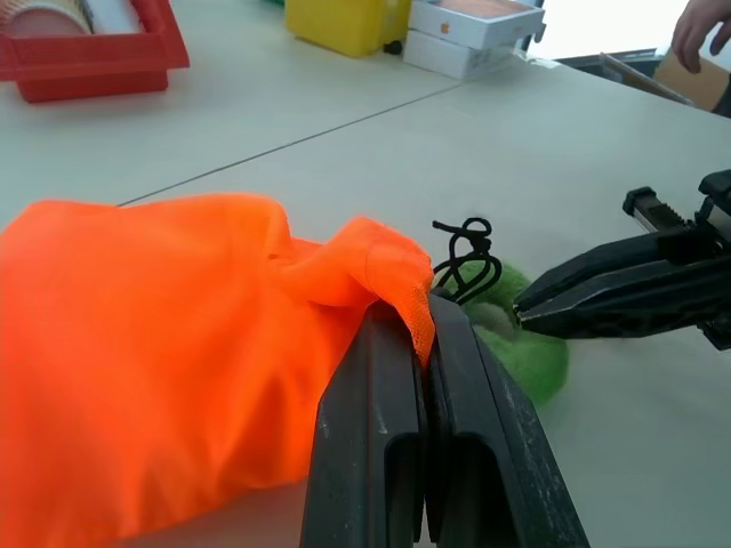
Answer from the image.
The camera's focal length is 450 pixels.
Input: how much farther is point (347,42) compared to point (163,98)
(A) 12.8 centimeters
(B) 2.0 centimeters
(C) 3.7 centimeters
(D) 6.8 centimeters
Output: A
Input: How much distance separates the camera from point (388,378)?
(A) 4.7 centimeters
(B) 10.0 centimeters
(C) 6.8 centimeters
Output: C
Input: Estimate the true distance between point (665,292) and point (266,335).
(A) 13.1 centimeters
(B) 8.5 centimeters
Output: A
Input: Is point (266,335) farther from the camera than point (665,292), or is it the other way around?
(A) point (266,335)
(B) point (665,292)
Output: B
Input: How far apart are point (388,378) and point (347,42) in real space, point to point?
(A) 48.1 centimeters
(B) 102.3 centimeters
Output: A
